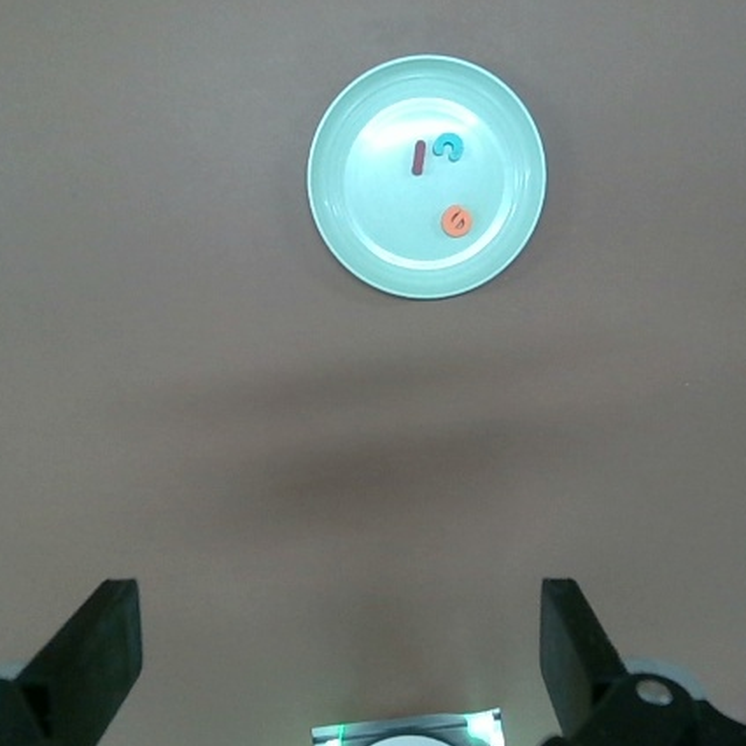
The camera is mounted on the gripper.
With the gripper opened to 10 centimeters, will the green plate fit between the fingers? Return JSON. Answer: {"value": false}
